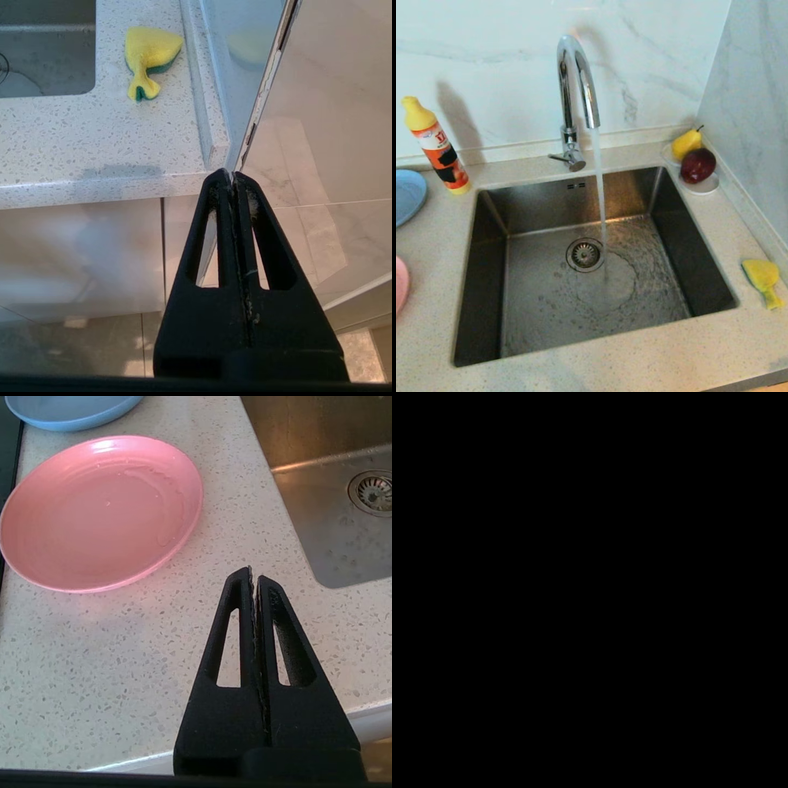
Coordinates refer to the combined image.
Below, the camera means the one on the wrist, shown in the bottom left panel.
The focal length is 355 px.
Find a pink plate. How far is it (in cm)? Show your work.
Position in the image: (101, 512)
Endpoints: (4, 557), (198, 473)
Span in the image = sqrt((198 - 4)^2 + (557 - 473)^2) = 211 px
Real span: about 19.8 cm
Distance = focal length * real span / span in the image = 355 * 19.8 / 211 = 33.3 cm
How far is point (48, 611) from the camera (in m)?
0.318
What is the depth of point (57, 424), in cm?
41.1
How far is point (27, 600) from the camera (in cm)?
32.6
